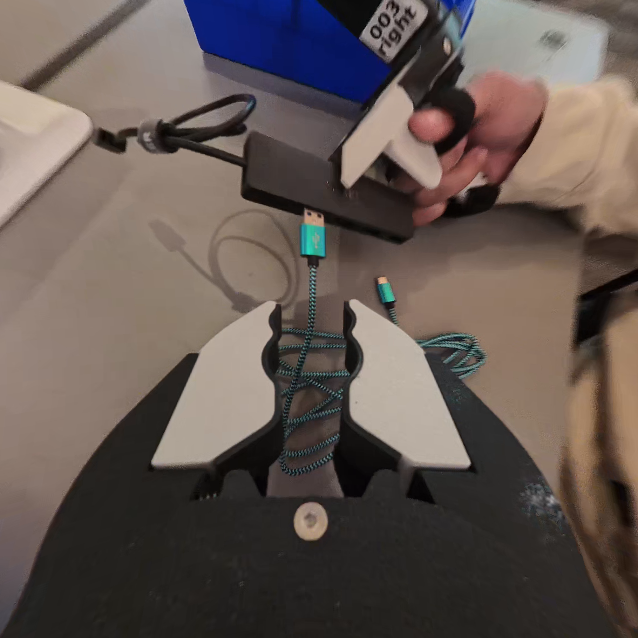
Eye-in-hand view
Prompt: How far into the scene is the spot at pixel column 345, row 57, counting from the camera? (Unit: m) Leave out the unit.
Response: 0.293

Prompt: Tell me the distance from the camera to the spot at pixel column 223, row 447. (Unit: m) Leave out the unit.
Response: 0.064

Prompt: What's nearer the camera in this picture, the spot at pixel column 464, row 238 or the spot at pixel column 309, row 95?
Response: spot at pixel column 464, row 238

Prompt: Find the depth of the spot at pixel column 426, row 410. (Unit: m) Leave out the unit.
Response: 0.074

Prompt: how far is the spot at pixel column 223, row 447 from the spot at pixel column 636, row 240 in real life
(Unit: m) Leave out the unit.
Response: 0.391

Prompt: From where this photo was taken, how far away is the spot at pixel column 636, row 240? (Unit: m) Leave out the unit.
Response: 0.270

